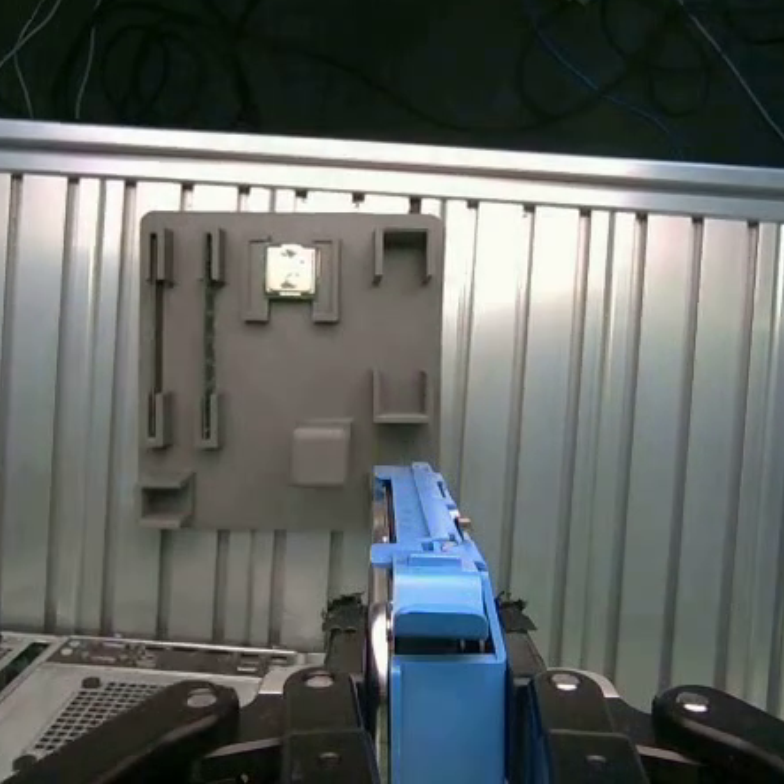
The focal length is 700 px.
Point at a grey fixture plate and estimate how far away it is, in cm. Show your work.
Location: (291, 368)
Edge pixels: (286, 532), (292, 213)
Apparent size = sqrt((292 - 286)^2 + (532 - 213)^2) = 319 px
True size ≈ 21.8 cm
Depth = focal length * true size / apparent size = 700 * 21.8 / 319 = 47.8 cm
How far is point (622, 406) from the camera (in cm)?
49.2
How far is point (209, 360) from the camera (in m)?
0.470
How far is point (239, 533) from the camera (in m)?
0.489
